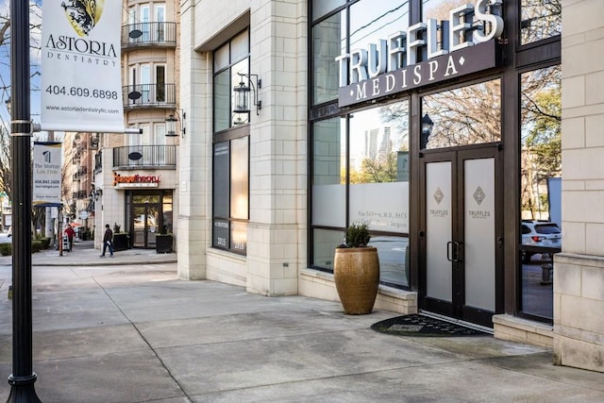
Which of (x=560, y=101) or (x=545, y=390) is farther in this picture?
(x=560, y=101)

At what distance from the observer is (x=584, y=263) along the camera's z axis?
21.7ft

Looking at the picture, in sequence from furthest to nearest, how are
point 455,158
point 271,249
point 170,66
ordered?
point 170,66, point 271,249, point 455,158

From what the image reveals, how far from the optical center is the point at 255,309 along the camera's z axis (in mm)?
11336

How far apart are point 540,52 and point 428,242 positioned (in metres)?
3.35

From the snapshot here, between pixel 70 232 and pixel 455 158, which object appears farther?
pixel 70 232

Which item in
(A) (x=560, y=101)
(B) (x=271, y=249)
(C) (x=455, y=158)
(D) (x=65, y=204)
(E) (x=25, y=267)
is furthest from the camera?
(D) (x=65, y=204)

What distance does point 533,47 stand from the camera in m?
8.01

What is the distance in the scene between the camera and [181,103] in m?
19.0

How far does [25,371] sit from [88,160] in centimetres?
5977

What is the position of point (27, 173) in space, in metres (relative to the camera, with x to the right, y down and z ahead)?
(-2.15, -0.22, 5.03)

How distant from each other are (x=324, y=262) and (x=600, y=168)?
7105 mm

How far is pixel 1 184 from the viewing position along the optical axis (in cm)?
3938

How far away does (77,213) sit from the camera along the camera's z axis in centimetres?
7338

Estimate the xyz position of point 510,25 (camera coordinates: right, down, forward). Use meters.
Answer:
(2.70, -2.28, 8.33)

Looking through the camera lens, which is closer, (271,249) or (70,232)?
(271,249)

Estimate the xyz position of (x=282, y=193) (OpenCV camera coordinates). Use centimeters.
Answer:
(-40, -16, 1345)

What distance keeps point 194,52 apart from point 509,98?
469 inches

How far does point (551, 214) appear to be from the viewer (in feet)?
25.7

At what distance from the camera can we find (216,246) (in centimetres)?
1798

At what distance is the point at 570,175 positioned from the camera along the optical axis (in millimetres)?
6887

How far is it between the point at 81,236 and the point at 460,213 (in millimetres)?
52794

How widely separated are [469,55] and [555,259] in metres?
3.21
